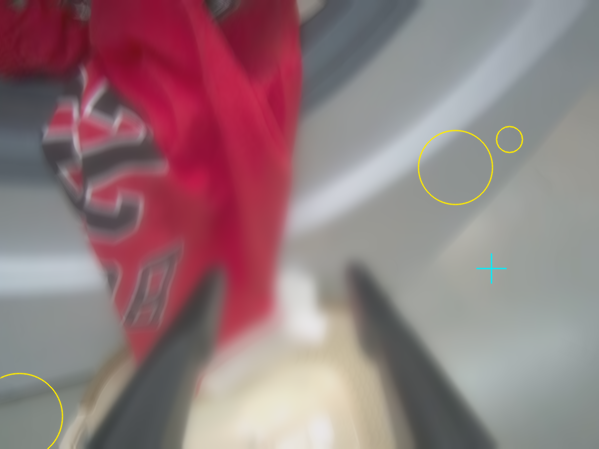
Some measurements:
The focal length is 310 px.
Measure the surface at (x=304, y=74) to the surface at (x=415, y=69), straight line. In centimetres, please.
approximately 6.1 centimeters
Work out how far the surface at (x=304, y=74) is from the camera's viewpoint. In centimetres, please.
approximately 13.8 centimeters
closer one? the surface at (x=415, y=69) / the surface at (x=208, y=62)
the surface at (x=208, y=62)
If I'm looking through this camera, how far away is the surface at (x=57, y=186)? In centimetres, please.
approximately 14.9 centimeters
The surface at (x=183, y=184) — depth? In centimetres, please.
approximately 13.7 centimeters
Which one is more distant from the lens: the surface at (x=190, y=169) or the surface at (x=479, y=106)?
the surface at (x=479, y=106)
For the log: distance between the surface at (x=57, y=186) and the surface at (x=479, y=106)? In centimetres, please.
approximately 23.1 centimeters
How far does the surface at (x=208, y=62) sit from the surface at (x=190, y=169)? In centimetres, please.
approximately 4.7 centimeters
